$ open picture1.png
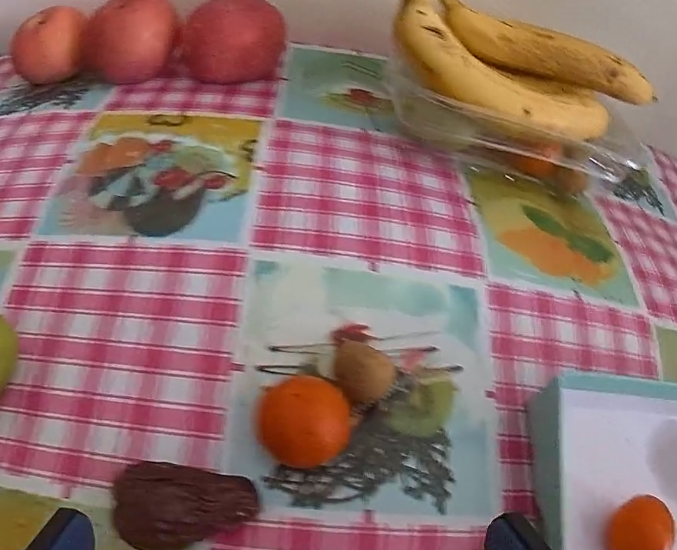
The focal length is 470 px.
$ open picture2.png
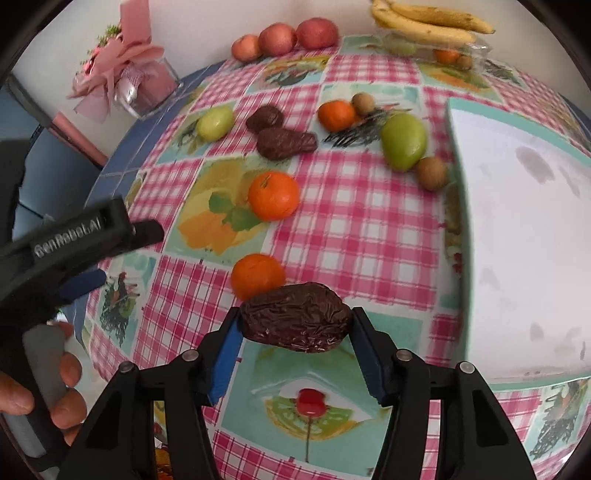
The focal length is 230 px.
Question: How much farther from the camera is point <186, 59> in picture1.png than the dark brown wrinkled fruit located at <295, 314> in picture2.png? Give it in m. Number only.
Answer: 0.211

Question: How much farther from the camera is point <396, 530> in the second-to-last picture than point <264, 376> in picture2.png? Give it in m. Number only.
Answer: 0.030

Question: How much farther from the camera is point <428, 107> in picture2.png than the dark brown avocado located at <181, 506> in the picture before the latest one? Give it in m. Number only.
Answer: 0.034

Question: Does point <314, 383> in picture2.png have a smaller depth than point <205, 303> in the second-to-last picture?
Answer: Yes

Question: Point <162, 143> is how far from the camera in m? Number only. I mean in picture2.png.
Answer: 0.304

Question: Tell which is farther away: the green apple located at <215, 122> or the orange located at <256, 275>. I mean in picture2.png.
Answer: green apple

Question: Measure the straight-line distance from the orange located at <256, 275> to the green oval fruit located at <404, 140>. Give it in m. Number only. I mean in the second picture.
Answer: 0.140

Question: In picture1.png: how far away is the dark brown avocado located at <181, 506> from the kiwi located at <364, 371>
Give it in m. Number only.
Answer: 0.086

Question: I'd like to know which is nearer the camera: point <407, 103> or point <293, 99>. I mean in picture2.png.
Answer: point <407, 103>

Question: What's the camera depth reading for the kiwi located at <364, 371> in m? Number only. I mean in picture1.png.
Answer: 0.182

